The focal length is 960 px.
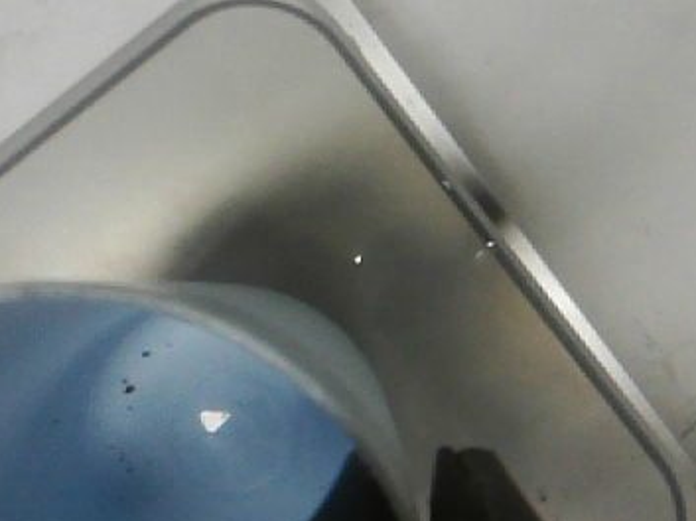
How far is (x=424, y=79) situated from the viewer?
0.212 m

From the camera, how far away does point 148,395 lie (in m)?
0.190

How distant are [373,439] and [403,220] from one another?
0.047 metres

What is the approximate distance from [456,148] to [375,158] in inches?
0.85

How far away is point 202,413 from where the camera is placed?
0.629 feet

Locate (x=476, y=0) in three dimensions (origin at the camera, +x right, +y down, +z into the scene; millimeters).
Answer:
(28, -56, 211)

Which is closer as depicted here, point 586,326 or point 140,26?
point 586,326

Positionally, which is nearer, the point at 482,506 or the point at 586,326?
the point at 482,506

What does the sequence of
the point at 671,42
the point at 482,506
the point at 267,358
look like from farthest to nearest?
1. the point at 671,42
2. the point at 267,358
3. the point at 482,506

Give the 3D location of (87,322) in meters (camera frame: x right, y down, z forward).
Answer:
(-0.047, 0.011, 0.180)

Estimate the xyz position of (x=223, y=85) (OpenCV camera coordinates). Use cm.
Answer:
(-2.2, -3.2, 18.0)

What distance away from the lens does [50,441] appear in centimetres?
17.3

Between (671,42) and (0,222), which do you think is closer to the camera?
(0,222)

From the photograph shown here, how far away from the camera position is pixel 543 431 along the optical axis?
17.8 centimetres

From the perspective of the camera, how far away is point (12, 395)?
0.164m

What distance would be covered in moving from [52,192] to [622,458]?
116 mm

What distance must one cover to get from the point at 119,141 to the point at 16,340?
4.1cm

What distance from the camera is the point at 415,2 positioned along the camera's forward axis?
0.212 meters

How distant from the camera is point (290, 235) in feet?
0.591

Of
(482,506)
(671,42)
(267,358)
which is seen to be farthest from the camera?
(671,42)

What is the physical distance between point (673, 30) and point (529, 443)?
96 mm

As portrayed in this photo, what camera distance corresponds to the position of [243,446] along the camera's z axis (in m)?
0.192

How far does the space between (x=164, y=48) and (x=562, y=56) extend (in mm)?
85
